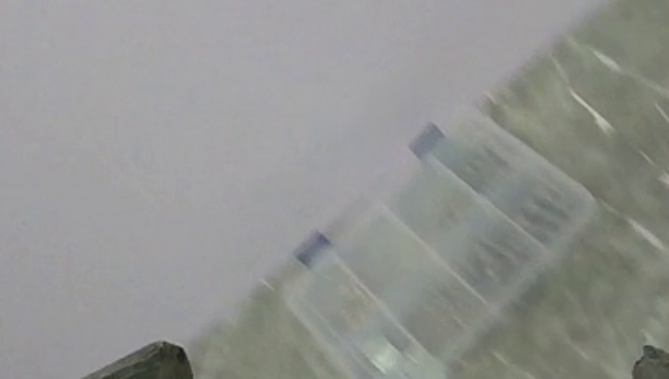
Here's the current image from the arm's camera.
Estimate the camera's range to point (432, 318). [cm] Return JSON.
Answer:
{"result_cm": 53.6}
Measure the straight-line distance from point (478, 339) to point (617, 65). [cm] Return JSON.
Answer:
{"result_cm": 24.0}
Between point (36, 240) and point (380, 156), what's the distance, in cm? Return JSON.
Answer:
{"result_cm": 25.4}
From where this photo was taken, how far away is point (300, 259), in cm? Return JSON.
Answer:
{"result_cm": 61.1}
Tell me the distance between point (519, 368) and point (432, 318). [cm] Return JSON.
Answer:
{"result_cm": 6.8}
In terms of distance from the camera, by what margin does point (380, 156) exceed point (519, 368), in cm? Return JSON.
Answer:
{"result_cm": 11.7}
